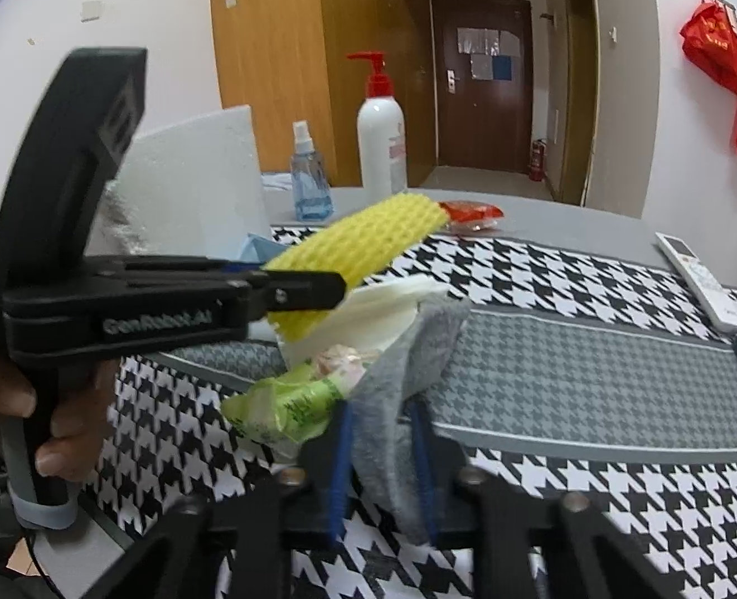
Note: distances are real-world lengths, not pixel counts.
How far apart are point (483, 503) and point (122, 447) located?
216mm

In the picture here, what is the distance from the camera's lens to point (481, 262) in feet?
0.999

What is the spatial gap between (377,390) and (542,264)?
244mm

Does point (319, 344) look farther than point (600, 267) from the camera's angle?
No

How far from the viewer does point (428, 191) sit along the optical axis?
48.5 centimetres

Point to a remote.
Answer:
(703, 283)

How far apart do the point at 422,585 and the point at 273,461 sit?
0.096 m

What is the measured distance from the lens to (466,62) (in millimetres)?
2841

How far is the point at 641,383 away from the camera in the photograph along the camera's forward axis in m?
0.166

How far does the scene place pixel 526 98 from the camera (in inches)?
111.74

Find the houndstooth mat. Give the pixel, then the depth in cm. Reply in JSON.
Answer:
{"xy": [575, 389], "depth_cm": 17.3}

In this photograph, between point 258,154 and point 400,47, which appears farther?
point 400,47

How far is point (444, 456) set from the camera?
85mm

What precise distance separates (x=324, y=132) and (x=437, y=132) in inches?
100.04

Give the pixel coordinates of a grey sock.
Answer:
(408,356)

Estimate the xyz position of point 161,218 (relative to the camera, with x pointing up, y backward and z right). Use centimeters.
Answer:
(6.0, -20.7, -14.8)

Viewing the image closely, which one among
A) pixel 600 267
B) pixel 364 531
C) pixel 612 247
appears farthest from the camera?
pixel 612 247

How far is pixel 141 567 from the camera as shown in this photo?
0.136 ft

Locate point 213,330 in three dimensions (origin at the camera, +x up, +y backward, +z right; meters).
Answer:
(-0.009, -0.098, -0.048)

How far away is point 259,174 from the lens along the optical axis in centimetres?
31.0
